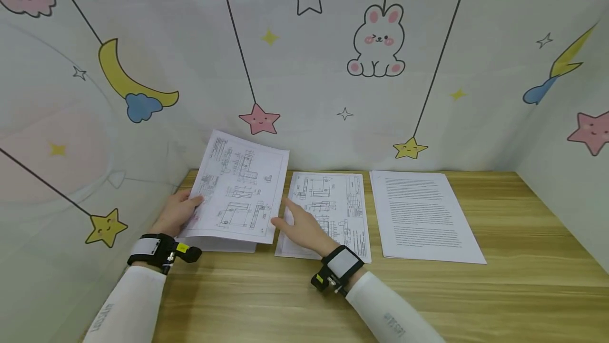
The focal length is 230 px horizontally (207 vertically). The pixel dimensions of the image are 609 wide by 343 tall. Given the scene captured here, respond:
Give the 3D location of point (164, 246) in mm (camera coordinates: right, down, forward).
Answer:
(-258, 149, 417)

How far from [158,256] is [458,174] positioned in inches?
30.83

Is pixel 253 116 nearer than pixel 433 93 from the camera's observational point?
No

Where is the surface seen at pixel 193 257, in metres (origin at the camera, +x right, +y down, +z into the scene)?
(-0.222, 0.185, 0.451)

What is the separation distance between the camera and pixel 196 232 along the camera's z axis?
0.487m

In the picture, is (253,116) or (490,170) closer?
(253,116)

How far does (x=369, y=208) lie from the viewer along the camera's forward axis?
61.5 centimetres

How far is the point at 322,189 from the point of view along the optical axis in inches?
26.49

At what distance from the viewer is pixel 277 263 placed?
0.508 m

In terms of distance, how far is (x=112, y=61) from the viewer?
0.505 meters

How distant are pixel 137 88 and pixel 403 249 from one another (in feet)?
2.477

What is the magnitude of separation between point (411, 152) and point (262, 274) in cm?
51.5

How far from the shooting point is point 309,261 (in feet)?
1.696

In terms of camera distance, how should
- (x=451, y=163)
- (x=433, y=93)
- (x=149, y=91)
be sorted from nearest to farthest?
(x=433, y=93) → (x=149, y=91) → (x=451, y=163)

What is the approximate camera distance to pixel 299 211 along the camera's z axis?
0.486m

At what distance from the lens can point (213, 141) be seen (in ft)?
1.926

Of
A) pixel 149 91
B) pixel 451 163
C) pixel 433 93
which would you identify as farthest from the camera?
pixel 451 163

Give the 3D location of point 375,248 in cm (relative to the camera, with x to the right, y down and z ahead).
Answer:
(15.2, 19.3, 52.6)

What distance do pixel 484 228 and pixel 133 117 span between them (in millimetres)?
884

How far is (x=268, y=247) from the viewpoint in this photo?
0.538 metres

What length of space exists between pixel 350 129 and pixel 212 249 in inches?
18.62

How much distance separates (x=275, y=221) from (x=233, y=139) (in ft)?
0.911

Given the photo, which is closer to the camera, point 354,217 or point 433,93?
point 433,93
